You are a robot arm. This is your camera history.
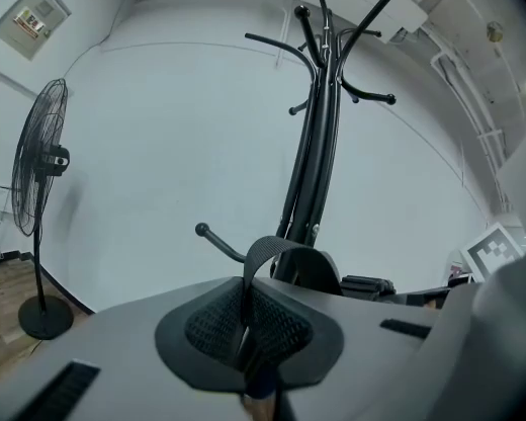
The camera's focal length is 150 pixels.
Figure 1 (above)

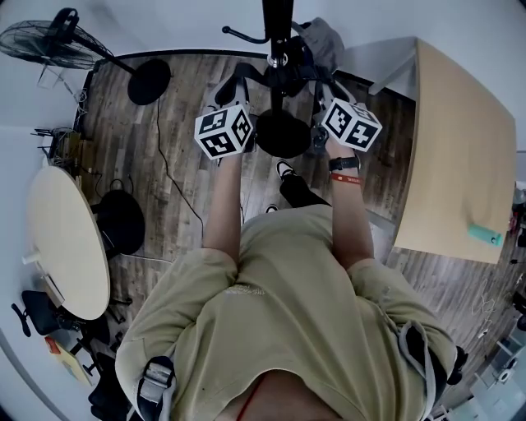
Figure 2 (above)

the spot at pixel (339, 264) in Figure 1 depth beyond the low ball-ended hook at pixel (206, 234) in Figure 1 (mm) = 654
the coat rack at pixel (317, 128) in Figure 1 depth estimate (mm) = 207
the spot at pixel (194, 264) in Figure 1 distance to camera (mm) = 725
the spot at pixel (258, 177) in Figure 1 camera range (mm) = 773
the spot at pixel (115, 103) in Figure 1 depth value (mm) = 614
